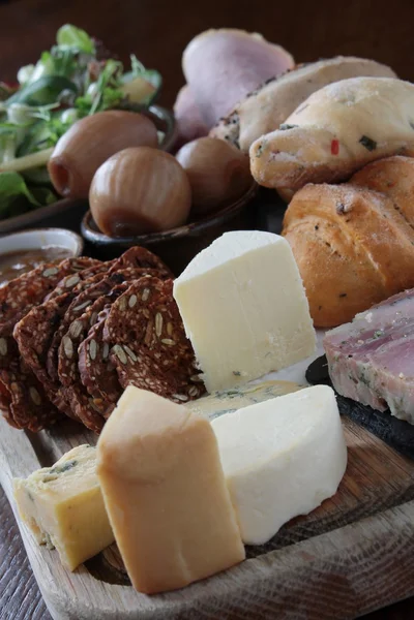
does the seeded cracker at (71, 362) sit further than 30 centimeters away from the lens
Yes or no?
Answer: yes
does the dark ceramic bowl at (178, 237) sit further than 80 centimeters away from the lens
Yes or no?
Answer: no
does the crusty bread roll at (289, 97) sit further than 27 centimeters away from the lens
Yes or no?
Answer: yes
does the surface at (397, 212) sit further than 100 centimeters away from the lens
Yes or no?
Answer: no
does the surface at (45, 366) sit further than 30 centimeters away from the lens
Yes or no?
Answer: yes
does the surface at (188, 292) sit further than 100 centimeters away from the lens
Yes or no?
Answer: no
